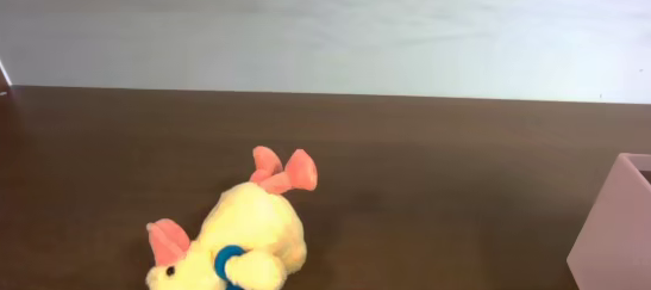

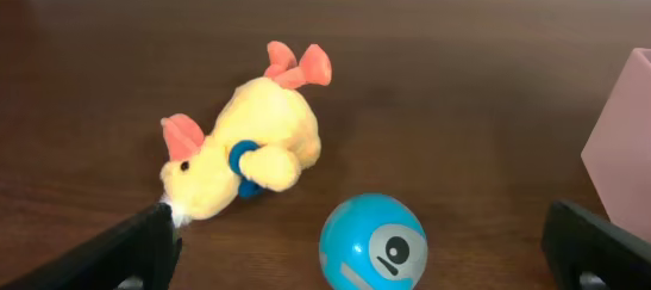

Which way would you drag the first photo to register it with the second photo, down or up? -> Up.
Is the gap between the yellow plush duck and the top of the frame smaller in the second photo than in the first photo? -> Yes.
